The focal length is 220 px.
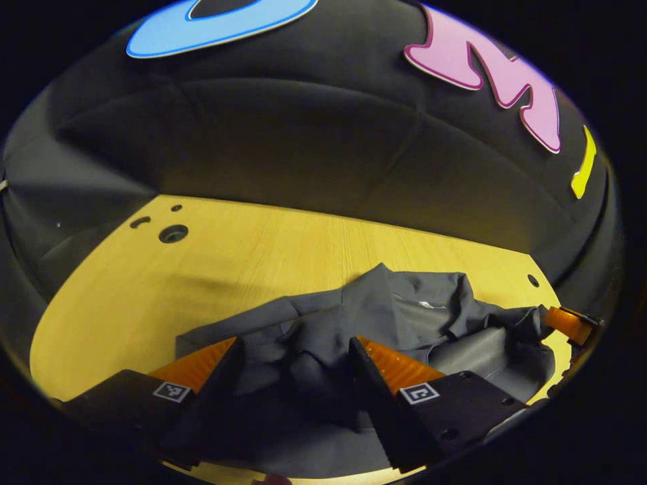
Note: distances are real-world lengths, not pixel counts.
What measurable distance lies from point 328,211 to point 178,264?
0.27 m

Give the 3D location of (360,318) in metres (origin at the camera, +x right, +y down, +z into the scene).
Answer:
(0.044, 0.096, 0.228)

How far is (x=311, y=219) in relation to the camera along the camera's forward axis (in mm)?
378

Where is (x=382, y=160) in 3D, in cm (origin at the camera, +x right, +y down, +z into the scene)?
(8.8, -13.4, 28.5)

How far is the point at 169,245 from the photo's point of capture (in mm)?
264

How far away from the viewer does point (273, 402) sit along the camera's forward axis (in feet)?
0.43

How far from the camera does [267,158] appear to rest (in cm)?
29.0

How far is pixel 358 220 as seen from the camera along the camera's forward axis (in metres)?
0.40

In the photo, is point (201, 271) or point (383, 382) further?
point (201, 271)

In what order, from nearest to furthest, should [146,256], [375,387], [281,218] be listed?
[375,387]
[146,256]
[281,218]

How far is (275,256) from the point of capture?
0.29 metres

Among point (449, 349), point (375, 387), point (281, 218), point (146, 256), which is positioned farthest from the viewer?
point (281, 218)

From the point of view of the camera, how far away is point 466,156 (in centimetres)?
25.3

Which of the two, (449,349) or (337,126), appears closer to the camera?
(449,349)

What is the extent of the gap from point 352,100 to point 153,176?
0.38 meters

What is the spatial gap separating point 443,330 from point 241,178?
0.40m

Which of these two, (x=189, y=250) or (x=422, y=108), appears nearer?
(x=422, y=108)

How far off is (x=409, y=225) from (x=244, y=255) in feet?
1.02

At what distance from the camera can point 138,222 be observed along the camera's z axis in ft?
0.95

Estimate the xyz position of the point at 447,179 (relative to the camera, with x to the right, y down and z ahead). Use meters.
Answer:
(0.205, -0.116, 0.297)

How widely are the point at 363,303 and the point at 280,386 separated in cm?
14.0

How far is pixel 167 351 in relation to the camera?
0.482 feet

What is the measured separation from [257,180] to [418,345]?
35.8 cm
